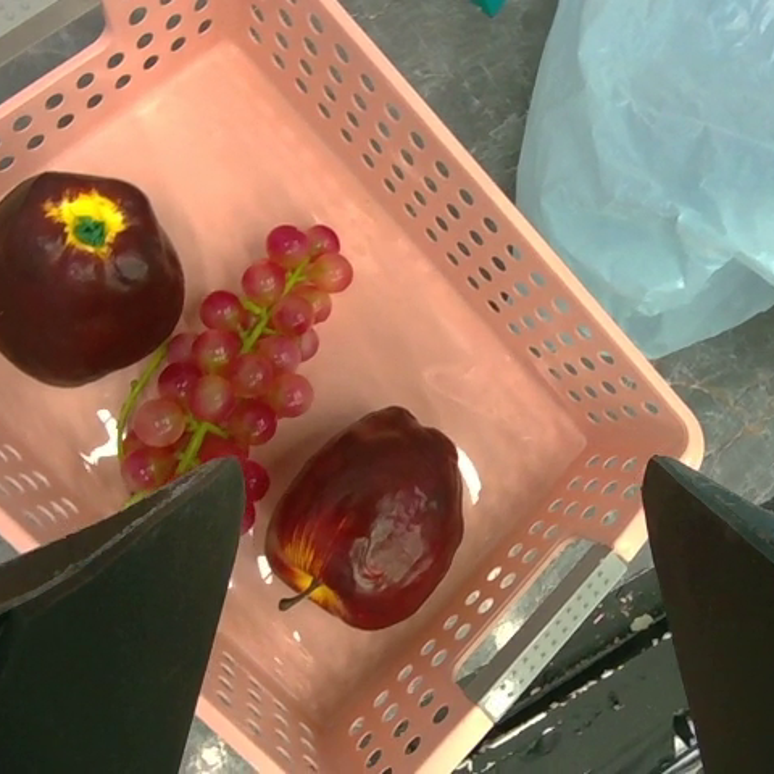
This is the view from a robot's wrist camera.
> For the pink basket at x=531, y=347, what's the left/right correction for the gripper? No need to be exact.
right 4 centimeters
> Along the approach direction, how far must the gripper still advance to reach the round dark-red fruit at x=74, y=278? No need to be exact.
roughly 9 centimeters
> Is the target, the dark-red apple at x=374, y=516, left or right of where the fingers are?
left
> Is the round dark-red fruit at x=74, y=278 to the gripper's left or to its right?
left
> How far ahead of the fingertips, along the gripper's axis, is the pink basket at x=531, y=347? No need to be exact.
roughly 15 centimeters
